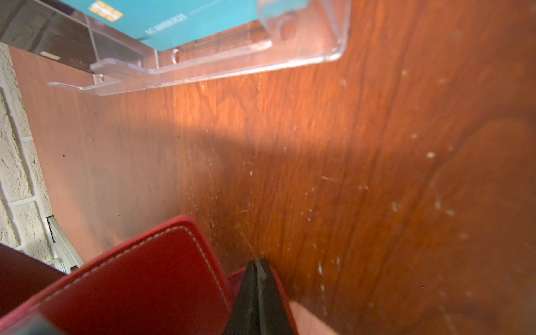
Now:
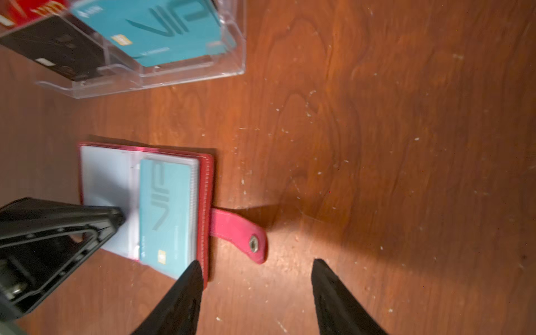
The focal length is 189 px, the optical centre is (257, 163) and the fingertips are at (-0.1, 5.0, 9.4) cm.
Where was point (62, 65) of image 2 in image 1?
[68, 57]
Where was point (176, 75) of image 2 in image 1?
[205, 67]
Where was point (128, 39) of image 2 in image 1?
[114, 9]
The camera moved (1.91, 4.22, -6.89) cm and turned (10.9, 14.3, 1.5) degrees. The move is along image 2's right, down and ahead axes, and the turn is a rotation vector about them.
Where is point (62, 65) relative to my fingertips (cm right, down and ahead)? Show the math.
In image 1: (68, 57)
Lens distortion: small
Without the rotation = (68, 57) rotated by (-10.9, -14.3, -1.5) degrees = (-34, 79)
Parallax in x = -34 − 62 = -96 px
Pixels from centre = -34 − 257 = -291 px
Depth = (focal length × move right − pixels from centre × move ahead) ÷ parallax = (189 × 1.91 − (-291) × (-6.89)) ÷ (-96) = (360.99 − 2004.99) ÷ (-96) = -1644 ÷ (-96) = 17.1 cm
Right of the camera ≈ -17.7 cm
Down from the camera ≈ -8.4 cm
From the fingertips = (right, down, depth) − fingertips = (-17.7, -8.4, 17.1) − (-0.1, 5.0, 9.4) = (-17.6, -13.4, 7.7) cm
Is that point where the fingertips would close? no
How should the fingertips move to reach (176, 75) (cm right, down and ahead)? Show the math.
In image 1: (205, 67)
Lens distortion: small, but non-square pixels can throw off triangulation
Estimated depth ≈ 15.4 cm
Right of the camera ≈ -6.6 cm
Down from the camera ≈ -6.7 cm
From the fingertips = (right, down, depth) − fingertips = (-6.6, -6.7, 15.4) − (-0.1, 5.0, 9.4) = (-6.5, -11.7, 6.0) cm
Is that point where the fingertips would close? no
